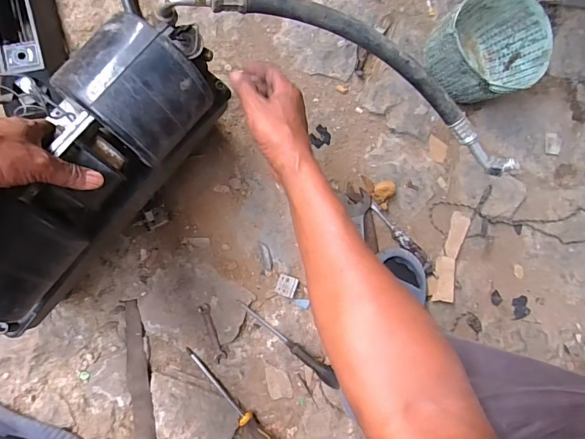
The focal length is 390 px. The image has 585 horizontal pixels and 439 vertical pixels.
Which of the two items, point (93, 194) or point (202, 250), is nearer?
point (93, 194)

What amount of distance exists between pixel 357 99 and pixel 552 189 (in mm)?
435

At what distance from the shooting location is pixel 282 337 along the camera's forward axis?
2.248 ft

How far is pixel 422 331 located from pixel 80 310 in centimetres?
54.2

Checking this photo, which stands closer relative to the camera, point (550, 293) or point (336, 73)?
point (336, 73)

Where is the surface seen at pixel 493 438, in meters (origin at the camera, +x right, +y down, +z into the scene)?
(0.140, 0.152, 0.281)

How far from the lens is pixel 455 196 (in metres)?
0.76

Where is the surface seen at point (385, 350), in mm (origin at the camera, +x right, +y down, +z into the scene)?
(74, 104, 317)

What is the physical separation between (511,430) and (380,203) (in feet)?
1.40

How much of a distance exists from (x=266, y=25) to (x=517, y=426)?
66.8 cm

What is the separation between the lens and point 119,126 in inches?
14.57

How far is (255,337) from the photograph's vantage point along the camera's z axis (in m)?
0.68

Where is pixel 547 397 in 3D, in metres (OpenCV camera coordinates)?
(0.210, 0.146, 0.333)

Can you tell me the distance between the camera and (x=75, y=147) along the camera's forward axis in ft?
1.22

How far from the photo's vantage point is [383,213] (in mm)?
736

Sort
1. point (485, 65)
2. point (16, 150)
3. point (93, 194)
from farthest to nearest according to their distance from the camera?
point (485, 65) > point (93, 194) > point (16, 150)

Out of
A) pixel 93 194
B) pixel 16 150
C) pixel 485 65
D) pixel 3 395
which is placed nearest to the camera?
pixel 16 150

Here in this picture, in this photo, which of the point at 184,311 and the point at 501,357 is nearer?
the point at 501,357

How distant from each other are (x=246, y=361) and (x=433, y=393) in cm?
43.7

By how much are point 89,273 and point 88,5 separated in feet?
1.46

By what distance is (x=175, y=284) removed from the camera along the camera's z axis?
64.9cm

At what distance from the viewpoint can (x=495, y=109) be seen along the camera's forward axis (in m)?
0.76

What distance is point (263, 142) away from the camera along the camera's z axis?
0.39m
